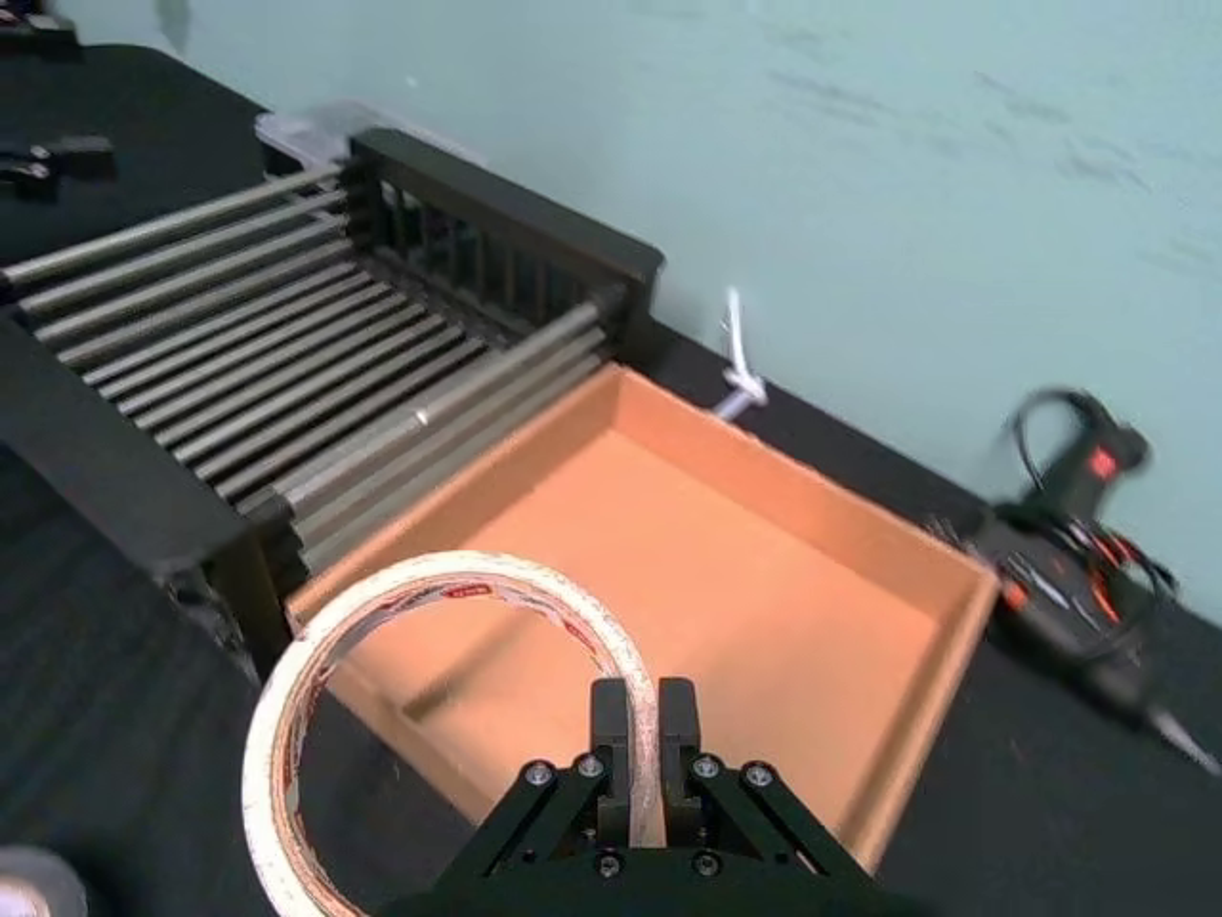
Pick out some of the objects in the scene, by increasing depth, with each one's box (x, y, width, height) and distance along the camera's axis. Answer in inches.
1. black plastic part: [0, 321, 290, 355], 8.7 in
2. black corded power tool: [934, 388, 288, 388], 12.2 in
3. orange cardboard box: [290, 367, 707, 502], 12.7 in
4. black metal roller rack: [0, 130, 663, 544], 15.2 in
5. black plastic part: [351, 128, 313, 239], 16.5 in
6. white cable tie: [712, 287, 56, 135], 16.7 in
7. clear plastic container: [256, 99, 231, 77], 20.3 in

